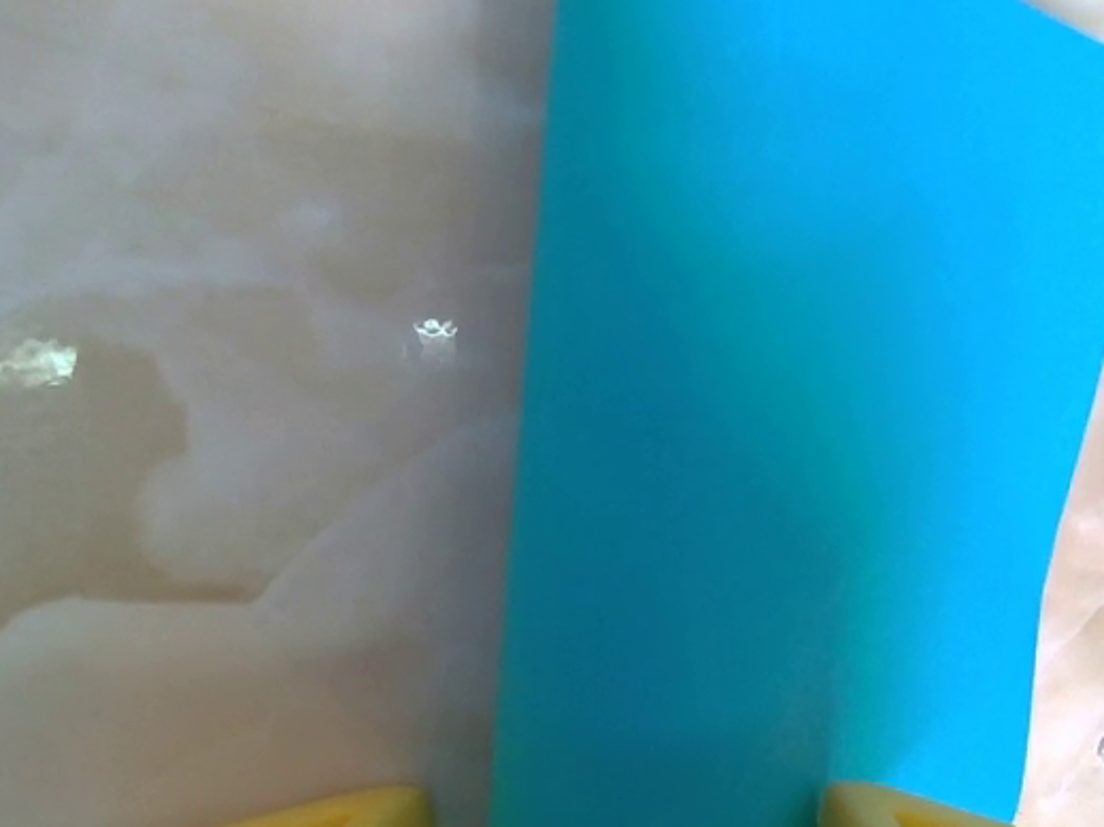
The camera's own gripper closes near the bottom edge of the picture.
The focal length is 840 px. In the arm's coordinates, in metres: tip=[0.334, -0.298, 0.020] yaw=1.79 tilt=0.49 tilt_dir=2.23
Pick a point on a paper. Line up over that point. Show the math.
Paper: pixel (798, 422)
Spot straight below the gripper: (605, 799)
Error right in the image ~ 0.025 m
Error up in the image ~ 0.043 m
Image right, in the arm's axes = (cos(yaw), sin(yaw)) = (cos(1.79), sin(1.79)) = (-0.217, 0.976)
Image up, in the arm's axes = (-sin(yaw), cos(yaw)) = (-0.976, -0.217)
Move = error right * image right + error up * image up = 0.025 * (-0.217, 0.976) + 0.043 * (-0.976, -0.217) = (-0.047, 0.015) m
New position = tip + move = (0.334, -0.298) + (-0.047, 0.015) = (0.287, -0.283) m
Distance to move = sqrt((-0.047)**2 + 0.015**2) = 0.049 m
Lined up already (within 0.02 m)? 0.049 >= 0.02, so no
